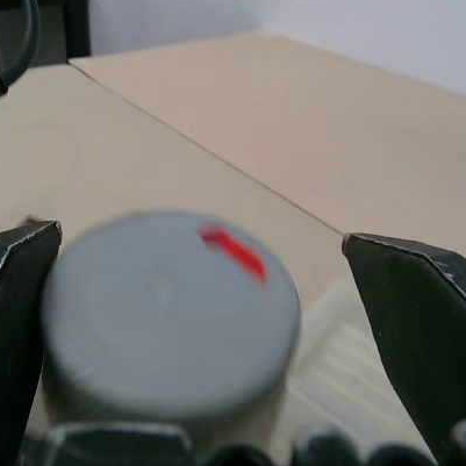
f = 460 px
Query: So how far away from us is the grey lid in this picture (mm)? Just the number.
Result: 79
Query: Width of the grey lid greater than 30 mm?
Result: Yes
